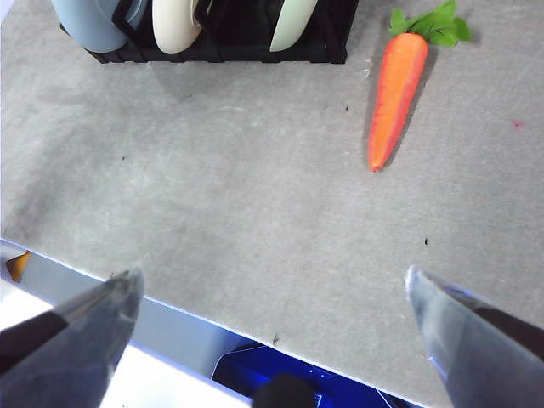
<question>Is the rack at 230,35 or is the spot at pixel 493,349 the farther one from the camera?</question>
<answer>The rack at 230,35.</answer>
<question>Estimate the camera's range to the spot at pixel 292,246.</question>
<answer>Approximately 38.2cm.</answer>
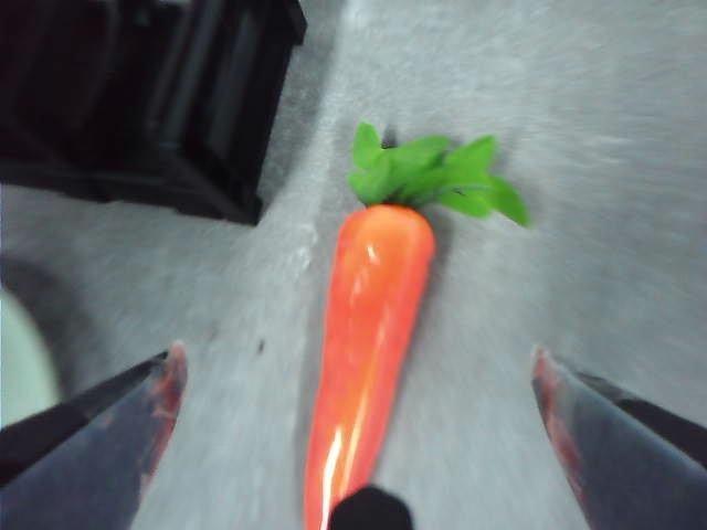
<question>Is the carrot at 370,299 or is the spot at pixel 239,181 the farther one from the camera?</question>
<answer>The spot at pixel 239,181.</answer>
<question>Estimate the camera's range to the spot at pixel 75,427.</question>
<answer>Approximately 8.7cm.</answer>
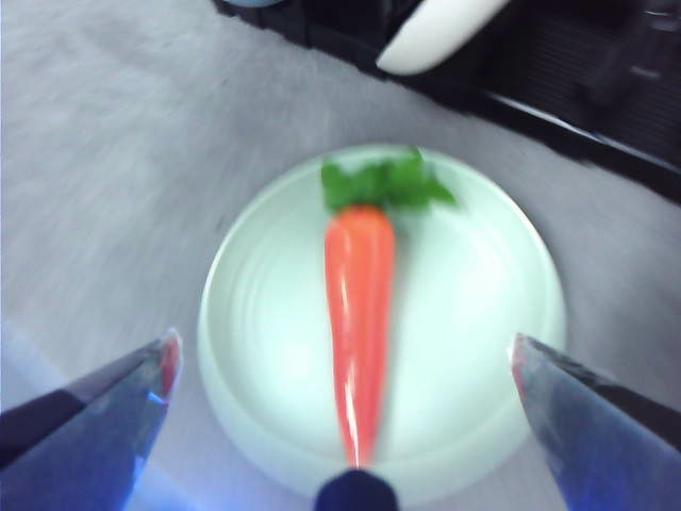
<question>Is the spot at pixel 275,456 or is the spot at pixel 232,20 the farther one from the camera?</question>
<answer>The spot at pixel 232,20.</answer>
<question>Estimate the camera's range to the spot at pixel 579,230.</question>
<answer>Approximately 28.4cm.</answer>
